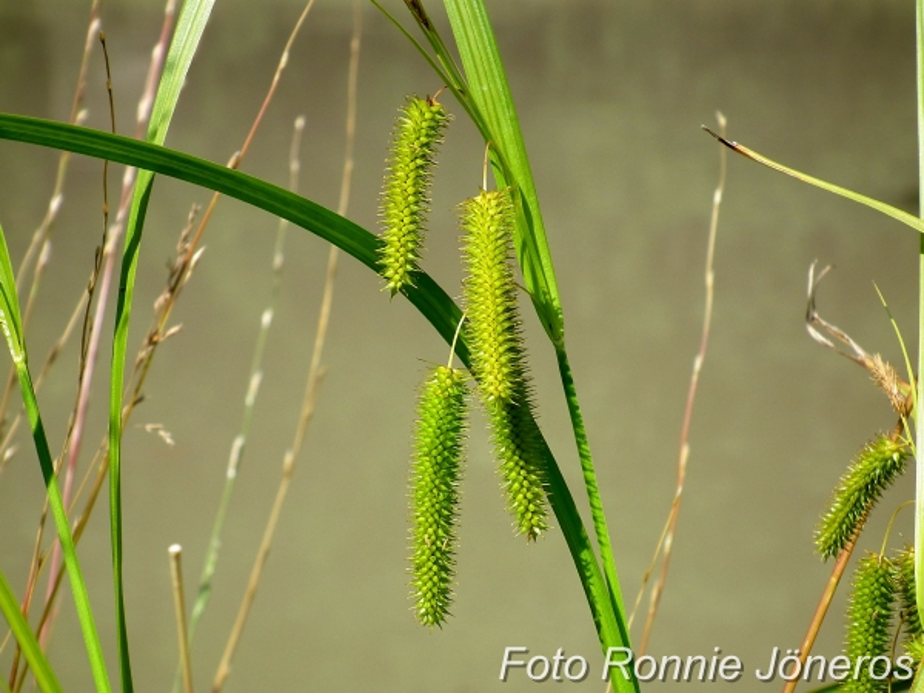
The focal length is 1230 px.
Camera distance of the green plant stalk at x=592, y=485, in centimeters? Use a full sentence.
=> The depth of the green plant stalk at x=592, y=485 is 20.9 centimeters.
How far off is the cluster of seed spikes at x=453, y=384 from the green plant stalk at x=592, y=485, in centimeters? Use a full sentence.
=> A string stretched from the green plant stalk at x=592, y=485 to the cluster of seed spikes at x=453, y=384 would measure 3.1 centimeters.
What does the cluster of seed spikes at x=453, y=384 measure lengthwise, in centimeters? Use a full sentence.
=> Measured along its longest side, the cluster of seed spikes at x=453, y=384 is about 8.3 centimeters.
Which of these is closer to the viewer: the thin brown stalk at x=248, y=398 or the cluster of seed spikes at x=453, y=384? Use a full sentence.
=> Checking the thin brown stalk at x=248, y=398 against the cluster of seed spikes at x=453, y=384, the one with less depth is the cluster of seed spikes.
